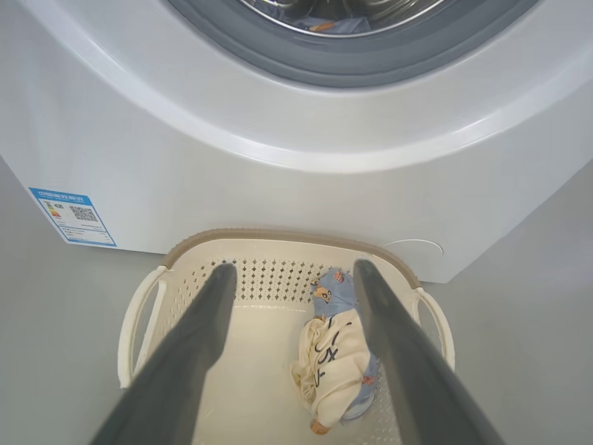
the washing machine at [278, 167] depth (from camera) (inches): 12.2
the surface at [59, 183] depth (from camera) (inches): 13.2
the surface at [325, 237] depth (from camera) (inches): 14.7
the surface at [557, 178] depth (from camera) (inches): 12.2
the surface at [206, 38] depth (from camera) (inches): 9.5
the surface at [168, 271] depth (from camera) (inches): 12.3
